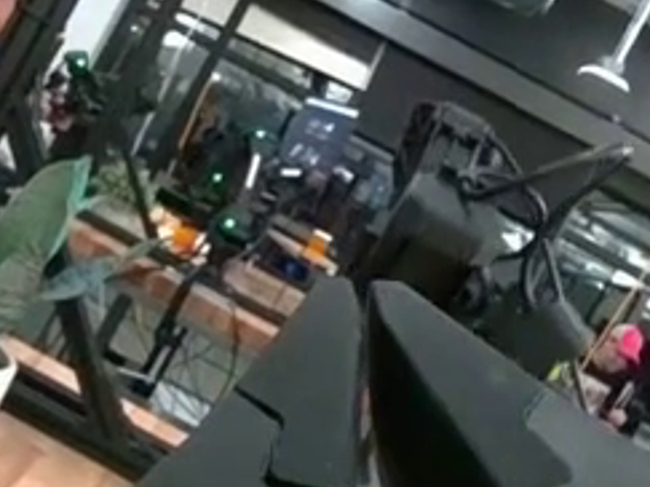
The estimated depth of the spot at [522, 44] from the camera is 162.0 inches.
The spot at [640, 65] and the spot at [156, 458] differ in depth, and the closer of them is the spot at [156, 458].
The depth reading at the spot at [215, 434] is 2.7 inches.
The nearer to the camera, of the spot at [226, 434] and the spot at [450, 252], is the spot at [226, 434].
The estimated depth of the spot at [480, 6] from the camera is 161.3 inches.
